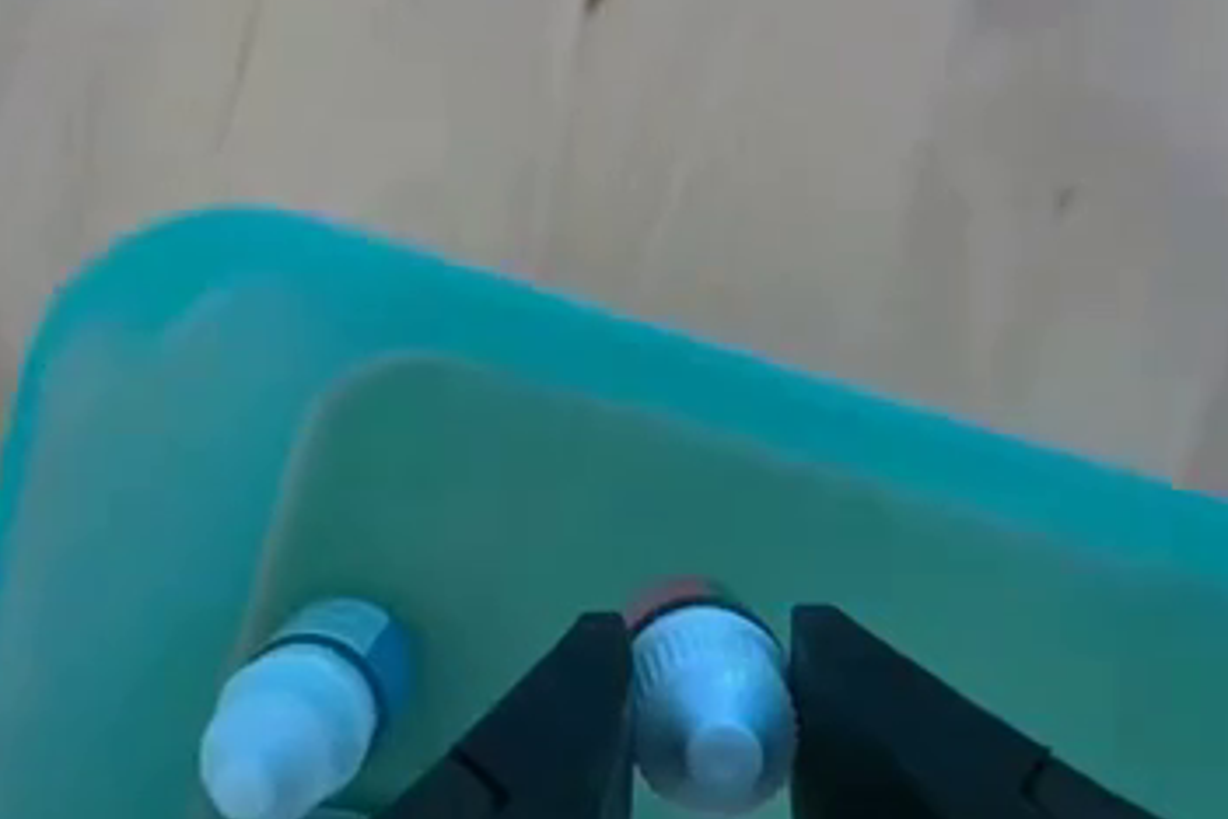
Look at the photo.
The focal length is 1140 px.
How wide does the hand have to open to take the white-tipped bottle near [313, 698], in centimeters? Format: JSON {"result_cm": 1.7}
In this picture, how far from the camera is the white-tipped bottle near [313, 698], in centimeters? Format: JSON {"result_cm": 12.4}
